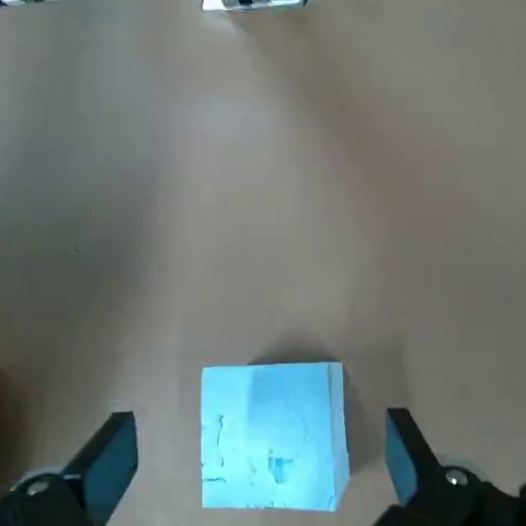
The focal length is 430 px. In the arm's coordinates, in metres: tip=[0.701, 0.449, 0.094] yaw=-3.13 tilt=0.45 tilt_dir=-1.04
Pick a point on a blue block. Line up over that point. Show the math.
Blue block: pixel (273, 419)
Spot straight below the gripper: (281, 409)
Error right in the picture ≈ -0.003 m
Error up in the picture ≈ -0.004 m
Picture right, in the arm's axes = (cos(yaw), sin(yaw)) = (cos(-3.13), sin(-3.13)) = (-1.000, -0.012)
Picture up, in the arm's axes = (-sin(yaw), cos(yaw)) = (0.012, -1.000)
Move = error right * picture right + error up * picture up = -0.003 * (-1.000, -0.012) + (-0.004) * (0.012, -1.000) = (0.003, 0.004) m
Target = tip + move = (0.701, 0.449) + (0.003, 0.004) = (0.704, 0.453) m
Length of the move = sqrt(0.003^2 + 0.004^2) = 0.005 m
Lined up before the move (within 0.02 m)? 0.005 < 0.02, so yes
